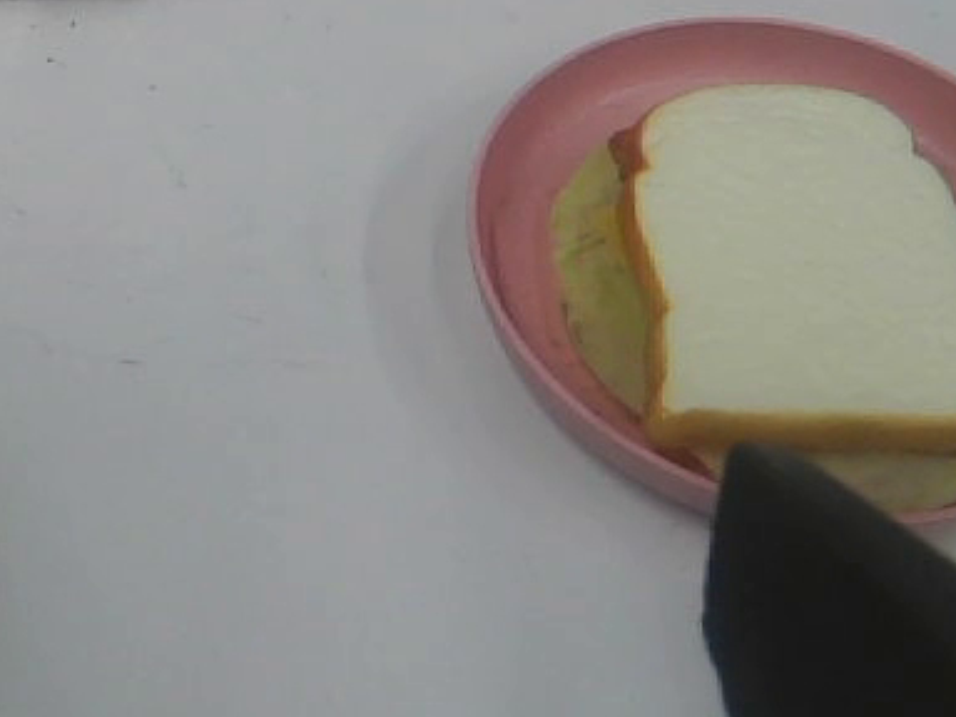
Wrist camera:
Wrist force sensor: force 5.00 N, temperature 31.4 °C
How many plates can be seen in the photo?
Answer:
There is one plate.
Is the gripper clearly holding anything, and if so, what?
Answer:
Nothing that can be clearly seen
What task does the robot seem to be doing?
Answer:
It seems to be putting together or handling a sandwich.
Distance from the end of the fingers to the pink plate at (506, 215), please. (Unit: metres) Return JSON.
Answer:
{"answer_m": 0.325}
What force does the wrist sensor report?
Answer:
The wrist sensor reports a force of 5.00 N.
